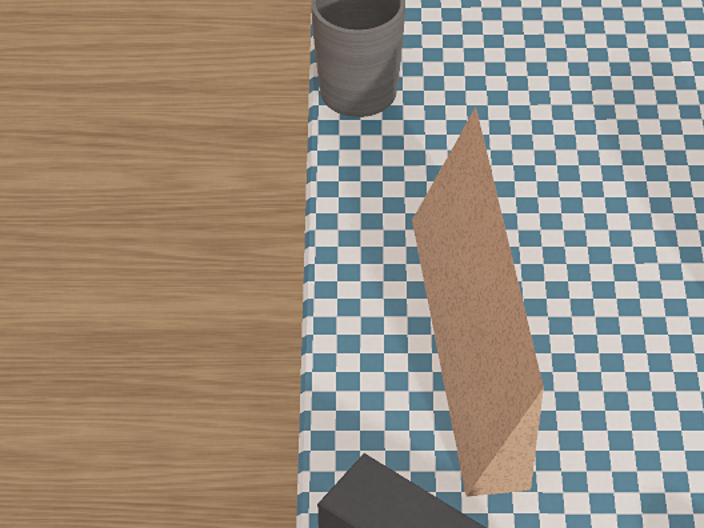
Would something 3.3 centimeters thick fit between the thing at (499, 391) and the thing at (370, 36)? Yep
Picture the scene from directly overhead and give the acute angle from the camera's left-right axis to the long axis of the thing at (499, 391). 83°
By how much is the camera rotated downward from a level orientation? 49°
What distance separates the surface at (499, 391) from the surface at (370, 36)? 18.2 centimeters
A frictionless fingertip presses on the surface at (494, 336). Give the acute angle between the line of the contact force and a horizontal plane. 21°
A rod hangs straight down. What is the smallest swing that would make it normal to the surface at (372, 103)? 85°
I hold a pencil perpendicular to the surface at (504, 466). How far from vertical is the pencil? 90°
